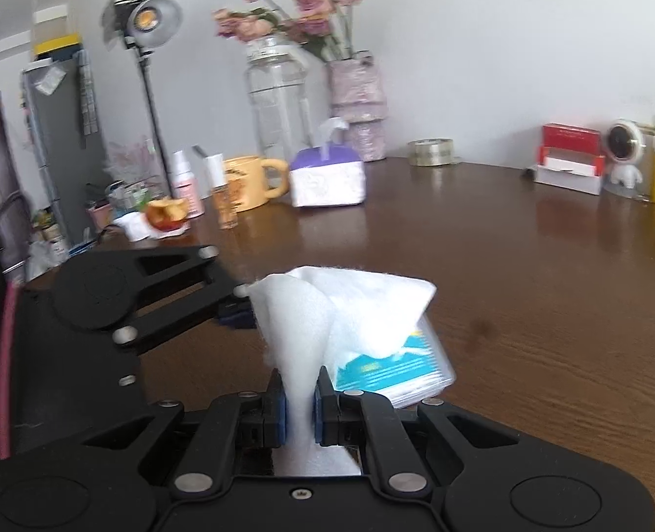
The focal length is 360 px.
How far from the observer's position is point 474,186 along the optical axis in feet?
1.71

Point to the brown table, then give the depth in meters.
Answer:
[526, 270], 0.282 meters

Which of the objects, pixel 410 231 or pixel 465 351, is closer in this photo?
pixel 465 351

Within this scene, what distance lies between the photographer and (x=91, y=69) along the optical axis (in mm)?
1784

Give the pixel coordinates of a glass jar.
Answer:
[278, 96]

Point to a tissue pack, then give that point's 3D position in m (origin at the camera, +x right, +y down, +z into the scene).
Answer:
(327,180), at (0.001, -0.112, 0.469)

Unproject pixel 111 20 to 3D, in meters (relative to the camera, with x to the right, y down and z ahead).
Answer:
(-1.157, -1.406, 1.434)

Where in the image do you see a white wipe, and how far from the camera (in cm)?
(344, 309), 14.3 cm

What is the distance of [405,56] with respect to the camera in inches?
26.39

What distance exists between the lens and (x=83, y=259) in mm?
137

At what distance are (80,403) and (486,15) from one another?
0.78 metres

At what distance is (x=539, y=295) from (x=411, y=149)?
0.50m

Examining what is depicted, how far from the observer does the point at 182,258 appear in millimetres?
165

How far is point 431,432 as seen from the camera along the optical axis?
0.244 feet

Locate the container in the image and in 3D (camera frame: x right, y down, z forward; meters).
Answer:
[396,368], at (0.033, 0.047, 0.165)

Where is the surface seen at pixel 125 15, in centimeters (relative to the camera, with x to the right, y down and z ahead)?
(-60.3, -80.0, 81.5)

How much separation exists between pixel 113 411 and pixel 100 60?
2417 mm

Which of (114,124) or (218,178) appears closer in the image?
(218,178)

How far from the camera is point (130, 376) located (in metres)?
0.12

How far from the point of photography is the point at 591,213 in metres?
0.38

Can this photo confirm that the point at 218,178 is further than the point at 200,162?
No

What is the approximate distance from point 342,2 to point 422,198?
1.358 ft

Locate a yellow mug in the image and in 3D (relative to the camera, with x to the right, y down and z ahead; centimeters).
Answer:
(251,180), at (-11.1, -12.9, 53.0)
